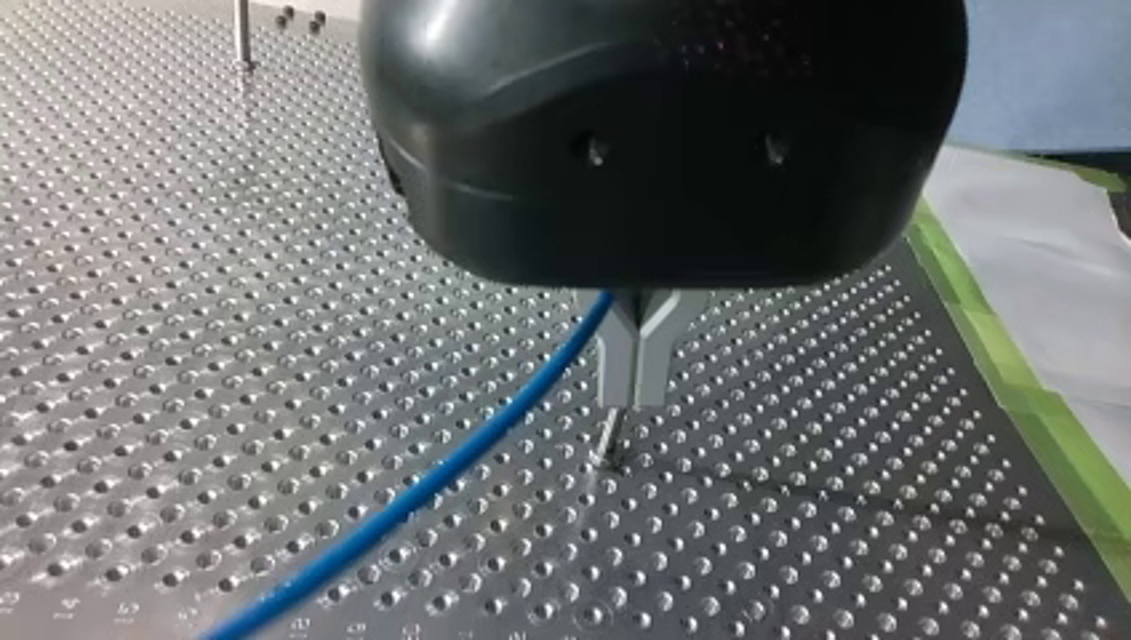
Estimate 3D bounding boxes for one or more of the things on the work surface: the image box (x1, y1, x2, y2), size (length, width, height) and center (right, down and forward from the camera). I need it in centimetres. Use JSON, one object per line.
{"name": "metal post", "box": [592, 408, 627, 464], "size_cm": [1.0, 0.7, 2.9], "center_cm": [2.1, 5.7, 38.4]}

